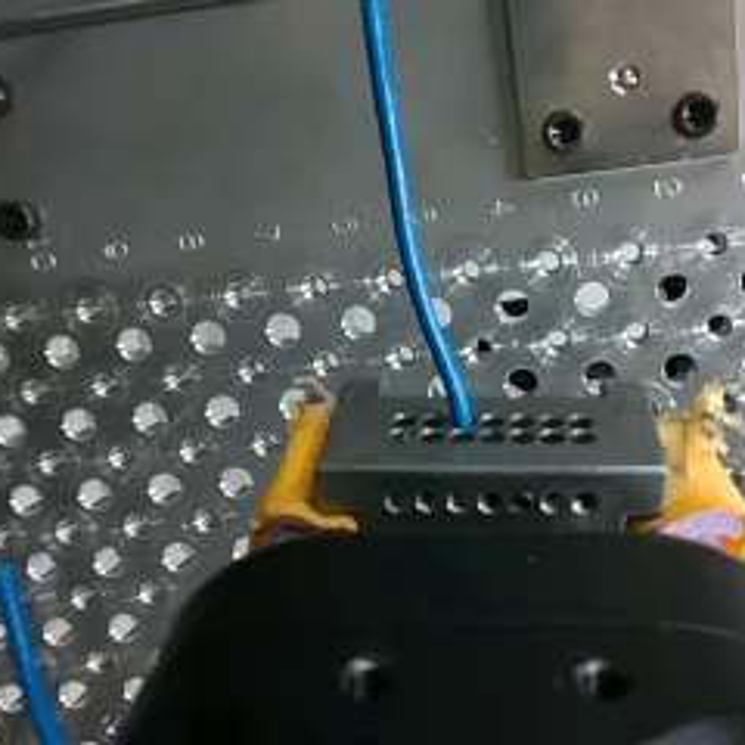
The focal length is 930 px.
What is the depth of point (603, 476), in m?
0.116
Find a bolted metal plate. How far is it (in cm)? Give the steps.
Position in the image: (625, 66)
Edge pixels: (516, 88), (737, 88)
Apparent size = 737 - 516 = 221 px
Real size ≈ 5.1 cm
Depth = focal length * real size / apparent size = 930 * 5.1 / 221 = 21.5 cm
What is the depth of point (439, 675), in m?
0.072
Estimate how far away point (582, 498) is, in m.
0.120
